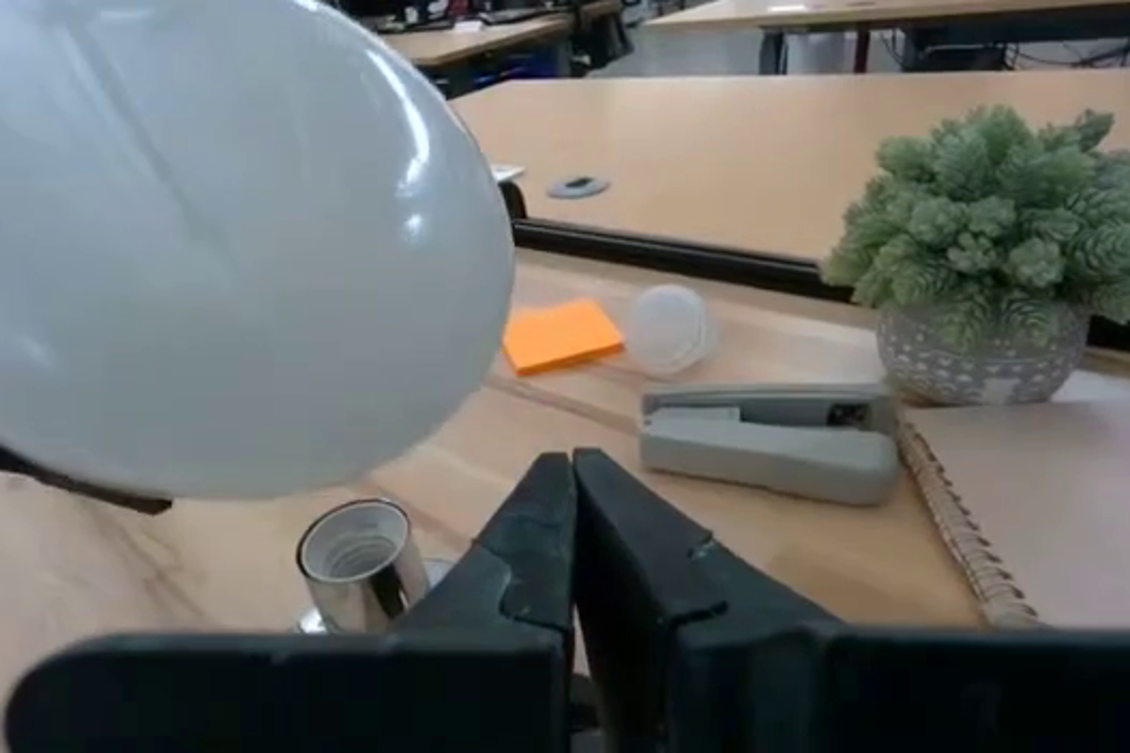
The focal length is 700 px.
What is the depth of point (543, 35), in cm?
309.2
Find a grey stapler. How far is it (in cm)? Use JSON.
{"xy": [772, 436], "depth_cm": 33.3}
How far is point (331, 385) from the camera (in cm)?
11.7
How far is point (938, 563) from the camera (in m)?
0.29
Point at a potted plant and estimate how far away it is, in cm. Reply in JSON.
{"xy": [998, 262], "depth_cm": 30.5}
